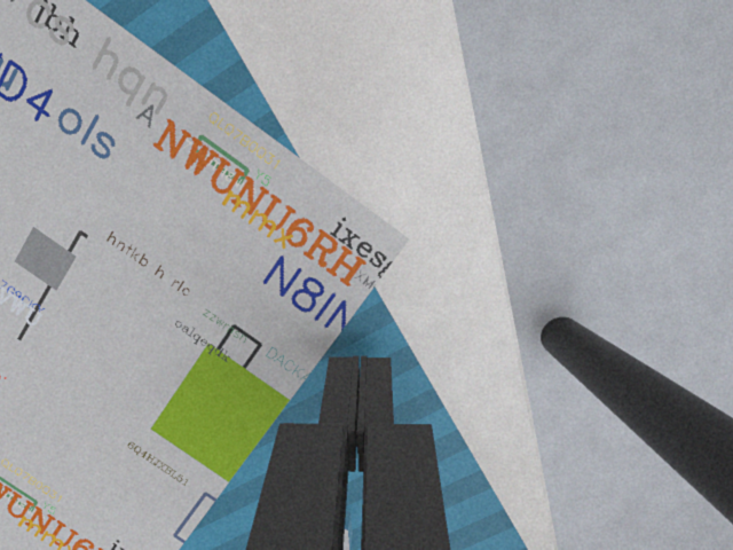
The sheet of paper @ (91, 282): nearer than 0.061 m to the end effector's fingertips? Reply YES or NO. Answer: NO
How far forward, along the gripper's axis, is pixel (378, 290) from the tips of the jaws? Tell me briefly. Answer: Around 0.024 m to go.
What is the fingertip distance to pixel (198, 431)? Tell me briefly. Answer: Around 0.083 m to pixel (198, 431).
Determine the vertical component, in the gripper camera image, of pixel (378, 290)'s offset from the gripper's pointing line. Tell me briefly. Answer: About 0.024 m up.
